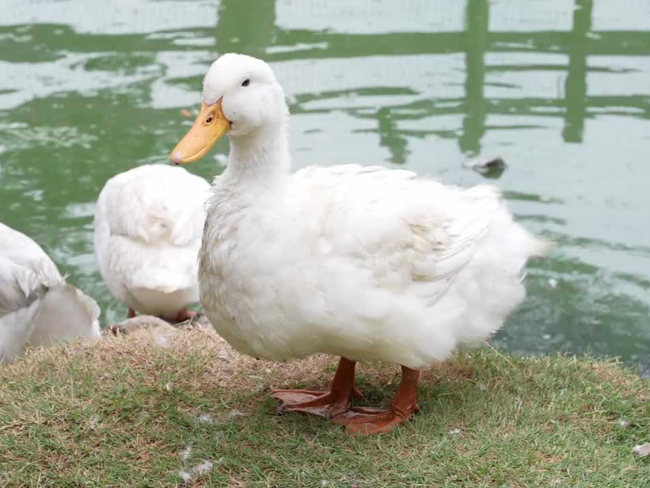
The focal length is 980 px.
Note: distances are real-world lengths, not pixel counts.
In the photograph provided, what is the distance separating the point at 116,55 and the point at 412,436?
24.0 feet

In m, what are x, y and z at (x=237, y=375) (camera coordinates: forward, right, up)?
(4.46, -0.40, -0.59)

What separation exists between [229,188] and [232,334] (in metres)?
0.56

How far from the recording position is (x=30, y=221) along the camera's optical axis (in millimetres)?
7363

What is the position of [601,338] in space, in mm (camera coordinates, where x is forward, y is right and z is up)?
(5951, 1673, -571)

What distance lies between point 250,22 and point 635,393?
763 centimetres

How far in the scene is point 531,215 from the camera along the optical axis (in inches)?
286

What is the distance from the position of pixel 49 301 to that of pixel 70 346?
77 cm

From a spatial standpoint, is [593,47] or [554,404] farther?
[593,47]

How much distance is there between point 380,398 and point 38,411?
1.45 meters

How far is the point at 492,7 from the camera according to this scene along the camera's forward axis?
11243 mm

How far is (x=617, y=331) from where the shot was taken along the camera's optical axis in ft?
19.8

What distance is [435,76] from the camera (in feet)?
31.9

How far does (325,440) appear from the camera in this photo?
155 inches

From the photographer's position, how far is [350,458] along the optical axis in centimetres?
378

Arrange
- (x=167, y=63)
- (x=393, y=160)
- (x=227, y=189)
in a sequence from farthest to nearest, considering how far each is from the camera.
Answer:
(x=167, y=63), (x=393, y=160), (x=227, y=189)

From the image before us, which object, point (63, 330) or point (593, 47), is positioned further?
point (593, 47)

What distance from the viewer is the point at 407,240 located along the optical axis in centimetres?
378

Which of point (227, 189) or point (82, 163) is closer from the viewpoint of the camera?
point (227, 189)

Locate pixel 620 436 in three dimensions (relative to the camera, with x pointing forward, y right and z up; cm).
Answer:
(406, 122, -79)

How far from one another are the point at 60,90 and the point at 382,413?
21.2 ft

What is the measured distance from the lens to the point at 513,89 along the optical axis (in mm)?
9486

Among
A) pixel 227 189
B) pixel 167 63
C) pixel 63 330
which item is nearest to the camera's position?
pixel 227 189
